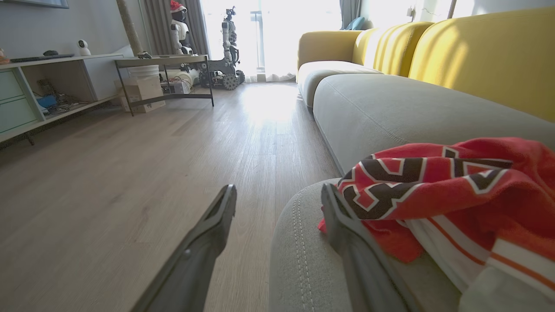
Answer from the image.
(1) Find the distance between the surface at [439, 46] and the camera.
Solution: around 110 cm
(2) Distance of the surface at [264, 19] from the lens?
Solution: around 329 cm
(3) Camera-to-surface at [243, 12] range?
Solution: around 326 cm
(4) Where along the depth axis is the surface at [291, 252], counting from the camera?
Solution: around 27 cm
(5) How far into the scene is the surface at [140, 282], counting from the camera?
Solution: around 57 cm
